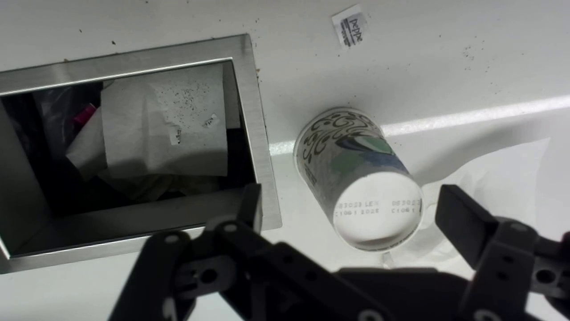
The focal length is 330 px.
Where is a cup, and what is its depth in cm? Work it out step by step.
Pixel: (356, 165)
Edge pixels: (319, 206), (396, 155)
Span in pixels = √((396 − 319)² + (206 − 155)²) = 92 px
Real span ≈ 6.3 cm
Depth = focal length × real span / span in pixels = 330 × 6.3 / 92 = 22.6 cm
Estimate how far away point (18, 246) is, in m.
0.335
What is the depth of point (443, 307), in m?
0.082
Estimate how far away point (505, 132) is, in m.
0.320
